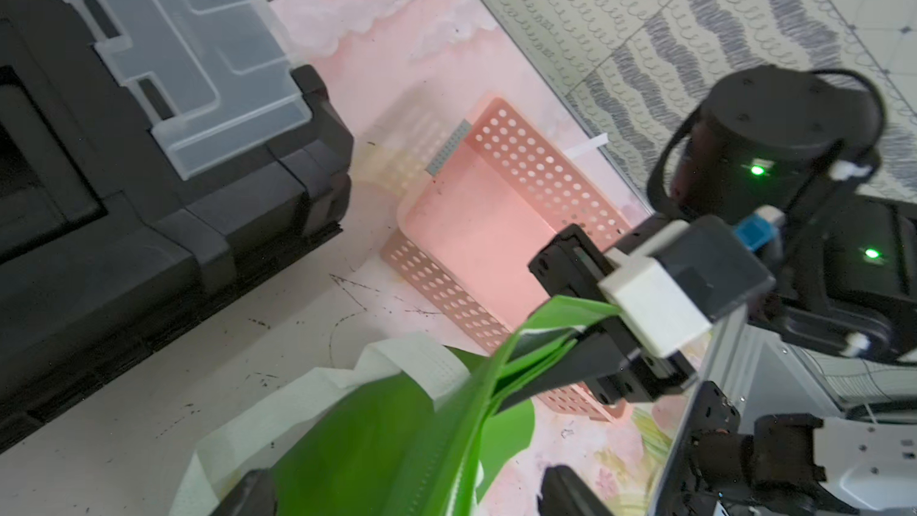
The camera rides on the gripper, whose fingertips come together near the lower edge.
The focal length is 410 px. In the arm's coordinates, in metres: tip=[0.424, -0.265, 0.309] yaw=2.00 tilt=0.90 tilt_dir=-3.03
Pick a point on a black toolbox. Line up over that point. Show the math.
Black toolbox: pixel (21, 218)
Spot straight below the gripper: (286, 448)
Offset right in the image ≈ -0.133 m
Offset up in the image ≈ 0.091 m
Image right, in the arm's axes = (cos(yaw), sin(yaw)) = (cos(2.00), sin(2.00)) = (-0.416, 0.909)
Image up, in the arm's axes = (-sin(yaw), cos(yaw)) = (-0.909, -0.416)
Move = offset right · image right + offset up · image up = -0.133 · (-0.416, 0.909) + 0.091 · (-0.909, -0.416) = (-0.027, -0.159) m
Goal = tip + move = (0.424, -0.265) + (-0.027, -0.159) = (0.397, -0.424) m
Distance to move = √((-0.027)² + (-0.159)²) = 0.161 m
Already lined up (within 0.02 m)? 0.161 ≥ 0.02, so no
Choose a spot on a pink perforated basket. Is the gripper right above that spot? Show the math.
Pink perforated basket: pixel (469, 218)
Spot straight below the gripper: (286, 448)
Offset right in the image ≈ 0.189 m
Offset up in the image ≈ 0.233 m
Image right, in the arm's axes = (cos(yaw), sin(yaw)) = (cos(2.00), sin(2.00)) = (-0.416, 0.909)
Image up, in the arm's axes = (-sin(yaw), cos(yaw)) = (-0.909, -0.416)
Move = offset right · image right + offset up · image up = 0.189 · (-0.416, 0.909) + 0.233 · (-0.909, -0.416) = (-0.290, 0.075) m
Goal = tip + move = (0.424, -0.265) + (-0.290, 0.075) = (0.134, -0.190) m
Distance to move = √((-0.290)² + 0.075²) = 0.300 m
Lined up (within 0.02 m)? 0.300 ≥ 0.02, so no
